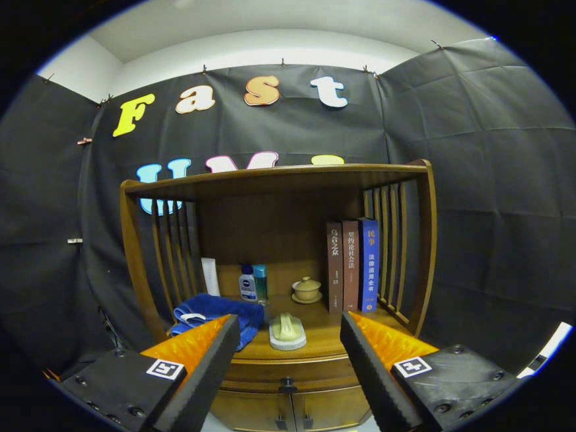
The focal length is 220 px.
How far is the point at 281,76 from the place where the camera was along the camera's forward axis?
109.8 cm

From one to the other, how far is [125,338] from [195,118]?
5.401 ft

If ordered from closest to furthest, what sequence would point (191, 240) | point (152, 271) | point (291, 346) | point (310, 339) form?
1. point (291, 346)
2. point (310, 339)
3. point (191, 240)
4. point (152, 271)

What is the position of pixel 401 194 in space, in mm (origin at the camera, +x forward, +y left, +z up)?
(428, -249, 58)

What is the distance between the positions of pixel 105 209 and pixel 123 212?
958 mm

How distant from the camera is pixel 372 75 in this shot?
1.142 meters

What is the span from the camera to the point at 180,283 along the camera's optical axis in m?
0.486

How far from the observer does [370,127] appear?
3.561 feet

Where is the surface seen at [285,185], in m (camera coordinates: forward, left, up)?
(0.464, 0.005, 0.075)

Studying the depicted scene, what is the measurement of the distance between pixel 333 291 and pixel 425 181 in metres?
0.357

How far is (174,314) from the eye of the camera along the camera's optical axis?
0.389m

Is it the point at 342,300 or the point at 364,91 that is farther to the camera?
the point at 364,91

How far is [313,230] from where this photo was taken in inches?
25.84

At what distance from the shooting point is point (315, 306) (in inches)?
21.49

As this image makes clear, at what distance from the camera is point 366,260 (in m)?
0.476

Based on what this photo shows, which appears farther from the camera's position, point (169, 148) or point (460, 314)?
point (169, 148)

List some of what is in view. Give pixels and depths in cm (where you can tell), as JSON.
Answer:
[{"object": "white tube", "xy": [210, 276], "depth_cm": 57.8}, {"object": "brown wooden cabinet", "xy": [285, 407]}, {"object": "saucer", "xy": [314, 300], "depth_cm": 55.8}, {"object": "blue towel", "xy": [212, 312], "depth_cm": 42.0}, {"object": "drawer", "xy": [288, 372]}]

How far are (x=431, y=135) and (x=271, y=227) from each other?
945 mm
